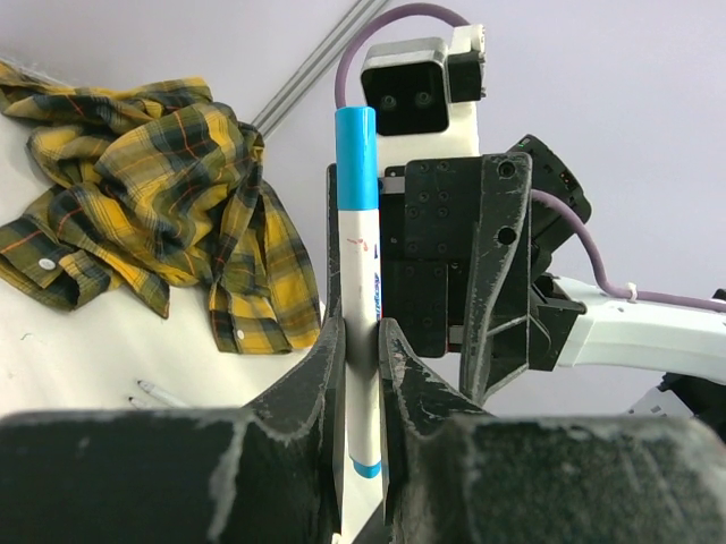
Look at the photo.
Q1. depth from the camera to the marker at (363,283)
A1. Its depth is about 13.5 cm.

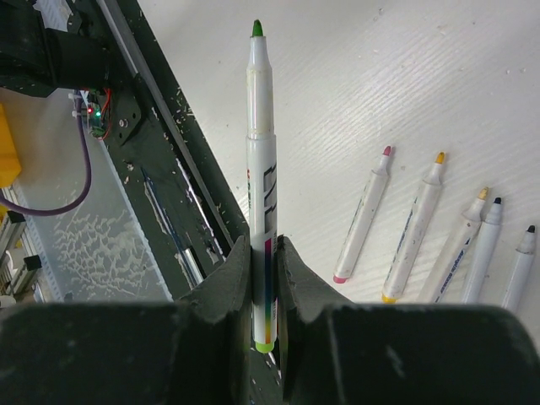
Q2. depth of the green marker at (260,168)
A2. Its depth is about 10.8 cm.

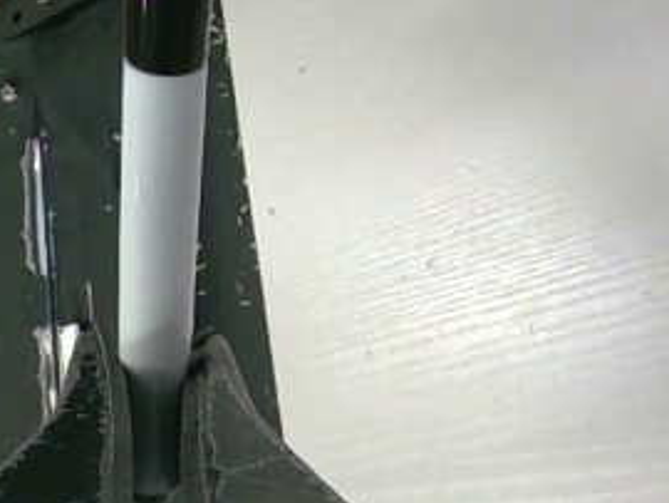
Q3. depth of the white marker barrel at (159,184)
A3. Its depth is about 10.6 cm.

